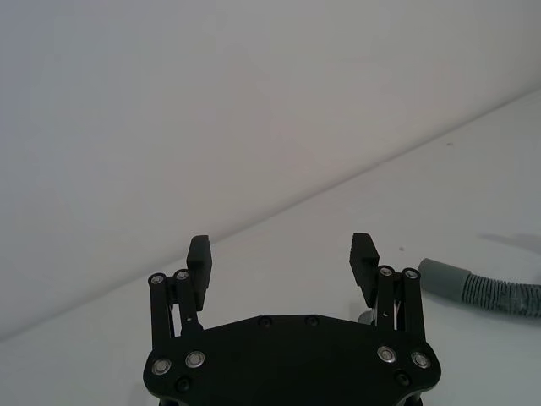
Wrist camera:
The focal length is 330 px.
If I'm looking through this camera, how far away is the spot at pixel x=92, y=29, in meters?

Estimated at 0.270 m.

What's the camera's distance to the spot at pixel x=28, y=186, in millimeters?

I'd say 290 mm.

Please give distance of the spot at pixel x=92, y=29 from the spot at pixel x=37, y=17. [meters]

It's about 0.037 m.

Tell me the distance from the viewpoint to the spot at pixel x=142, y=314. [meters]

Estimated at 0.295 m.

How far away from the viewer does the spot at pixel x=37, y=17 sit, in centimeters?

Looks like 25.0 cm.

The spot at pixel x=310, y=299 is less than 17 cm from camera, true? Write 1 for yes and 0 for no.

0

